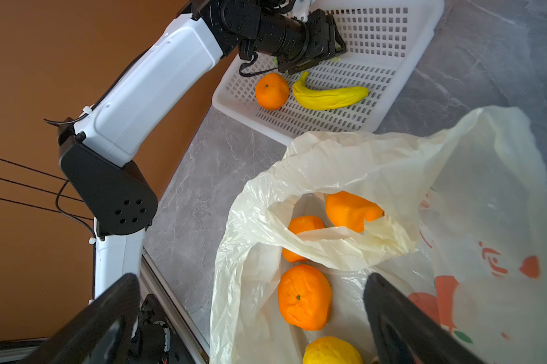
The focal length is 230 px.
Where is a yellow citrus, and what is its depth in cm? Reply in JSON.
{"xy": [333, 350], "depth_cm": 25.6}
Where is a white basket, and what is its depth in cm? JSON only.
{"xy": [426, 20], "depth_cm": 30.4}
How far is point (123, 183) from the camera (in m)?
0.255
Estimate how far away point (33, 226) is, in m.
0.531
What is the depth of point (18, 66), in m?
0.453
